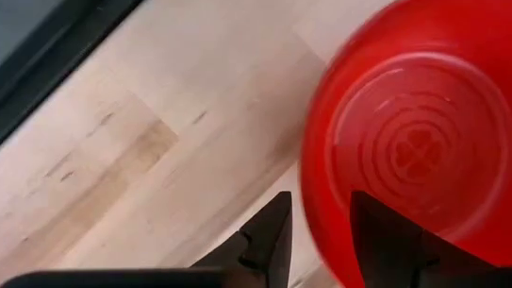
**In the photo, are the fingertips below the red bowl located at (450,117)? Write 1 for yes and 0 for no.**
1

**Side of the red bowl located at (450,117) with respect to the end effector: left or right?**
right

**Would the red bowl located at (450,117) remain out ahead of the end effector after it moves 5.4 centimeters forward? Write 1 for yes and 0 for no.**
0

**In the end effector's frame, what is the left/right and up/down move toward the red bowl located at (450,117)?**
5.8 centimeters right, 2.3 centimeters up

